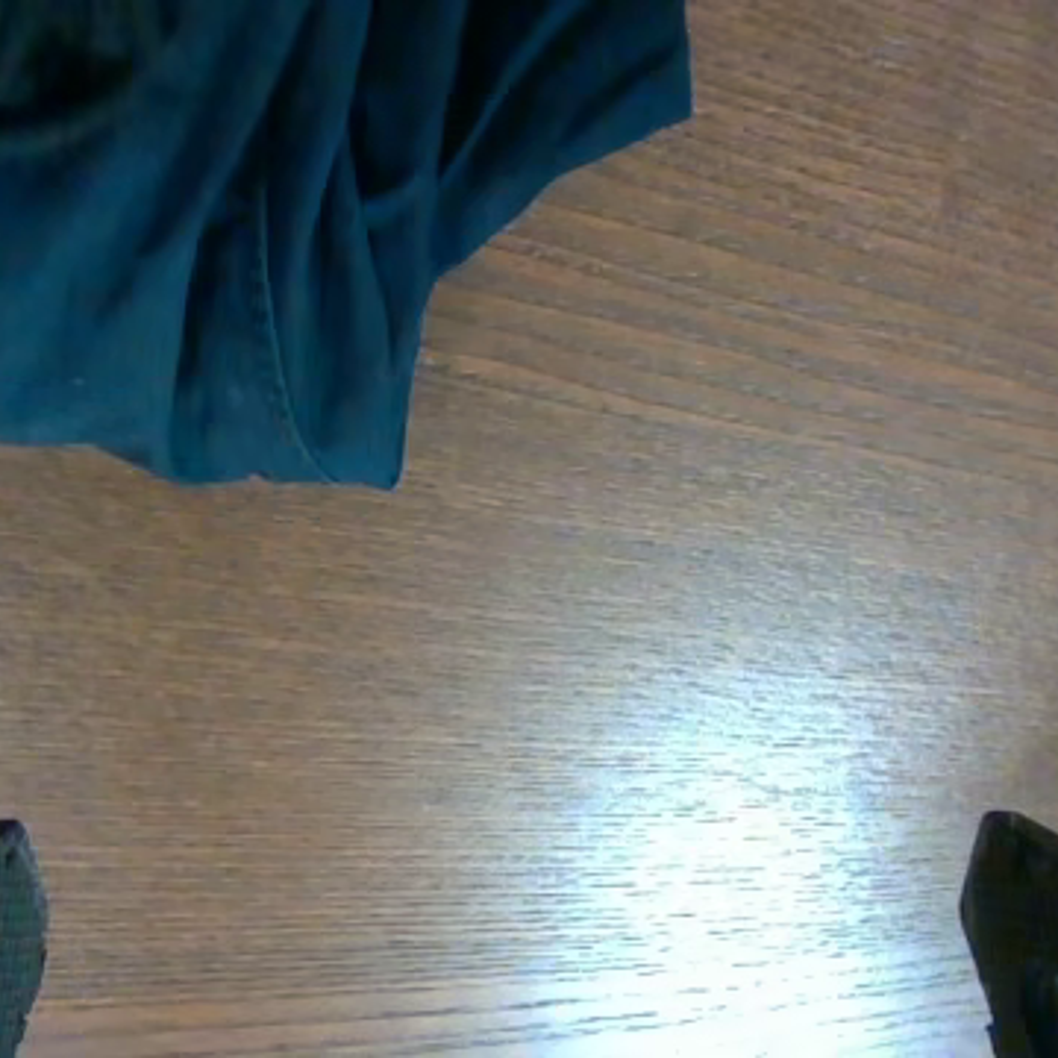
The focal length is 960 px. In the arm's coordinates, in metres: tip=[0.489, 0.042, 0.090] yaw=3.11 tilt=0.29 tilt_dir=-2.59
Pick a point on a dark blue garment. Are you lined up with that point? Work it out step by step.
Dark blue garment: pixel (10, 177)
Where the gripper would land: (384, 559)
Offset right in the image ≈ -0.049 m
Offset up in the image ≈ 0.067 m
Image right, in the arm's axes = (cos(yaw), sin(yaw)) = (cos(3.11), sin(3.11)) = (-1.000, 0.032)
Image up, in the arm's axes = (-sin(yaw), cos(yaw)) = (-0.032, -1.000)
Move = offset right × image right + offset up × image up = -0.049 × (-1.000, 0.032) + 0.067 × (-0.032, -1.000) = (0.047, -0.069) m
Goal = tip + move = (0.489, 0.042) + (0.047, -0.069) = (0.536, -0.027) m
Length of the move = √(0.047² + (-0.069)²) = 0.083 m
Lined up (within 0.02 m)? 0.083 ≥ 0.02, so no
